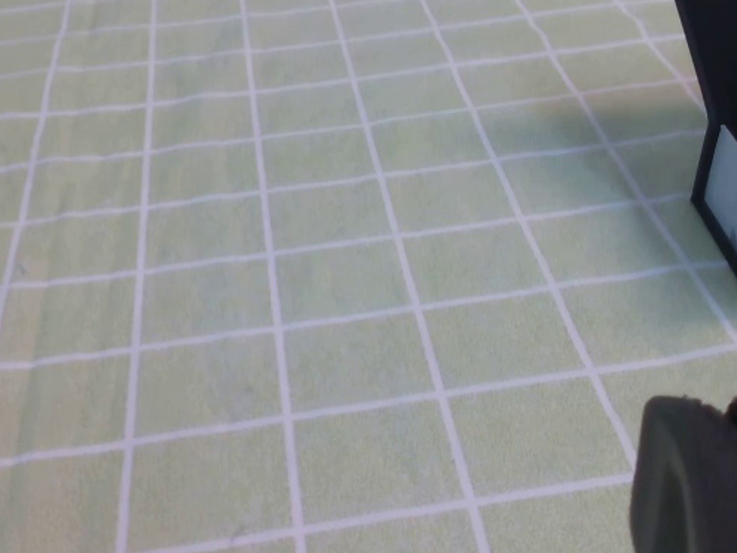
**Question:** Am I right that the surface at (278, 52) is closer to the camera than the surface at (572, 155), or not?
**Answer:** No

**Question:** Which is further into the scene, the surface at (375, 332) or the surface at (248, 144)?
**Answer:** The surface at (248, 144)

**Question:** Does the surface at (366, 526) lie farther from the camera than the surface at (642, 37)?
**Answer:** No

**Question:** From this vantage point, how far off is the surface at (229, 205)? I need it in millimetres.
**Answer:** 356 mm

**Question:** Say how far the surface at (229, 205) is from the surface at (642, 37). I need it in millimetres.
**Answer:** 222 mm

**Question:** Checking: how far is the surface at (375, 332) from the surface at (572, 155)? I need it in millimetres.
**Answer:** 125 mm

